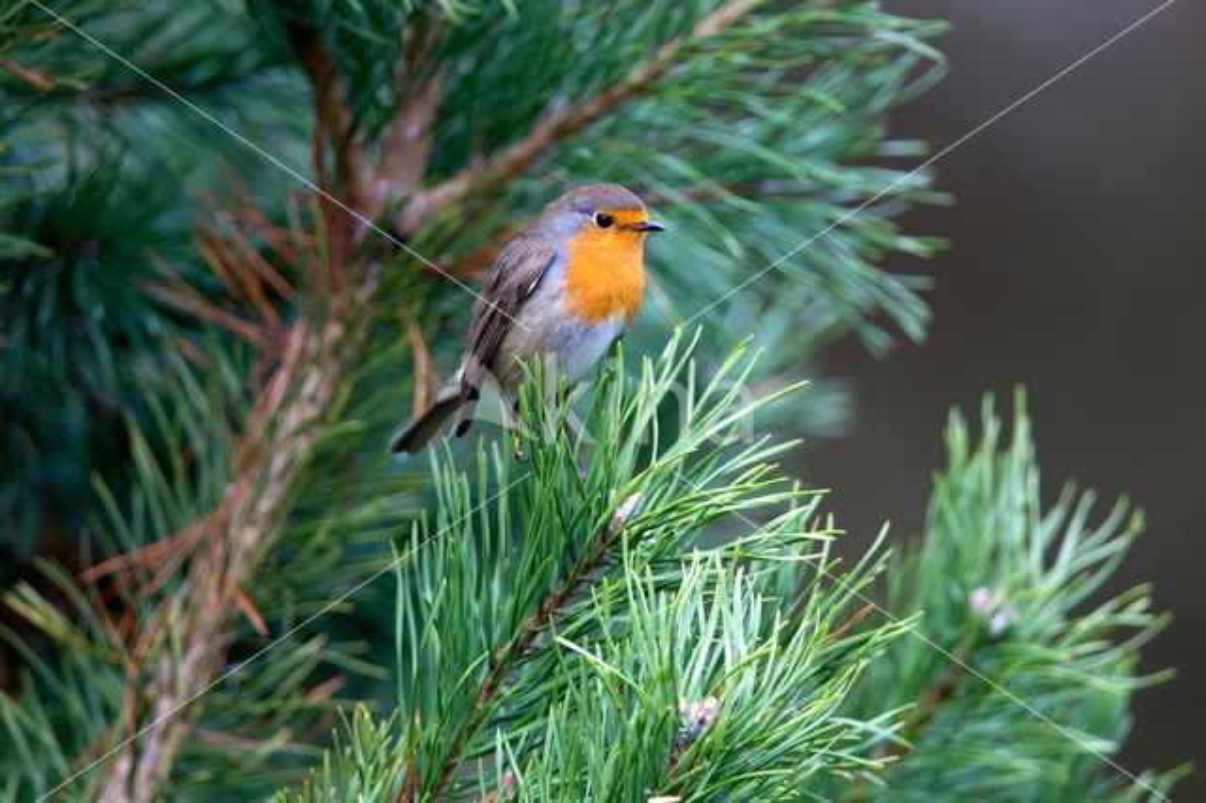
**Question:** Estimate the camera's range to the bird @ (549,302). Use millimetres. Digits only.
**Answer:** 879

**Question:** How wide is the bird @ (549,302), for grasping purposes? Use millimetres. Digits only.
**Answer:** 54

